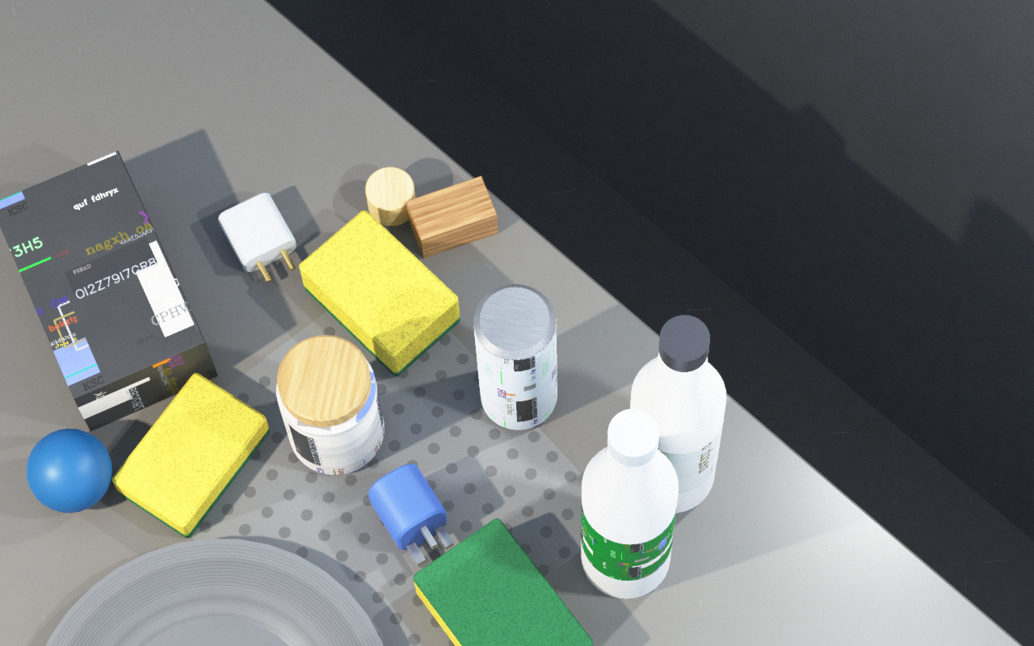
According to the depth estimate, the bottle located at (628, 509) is 4.8 feet from the camera.
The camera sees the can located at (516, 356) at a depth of 5.0 feet.
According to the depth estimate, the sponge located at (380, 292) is 5.4 feet from the camera.
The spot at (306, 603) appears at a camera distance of 5.2 feet.
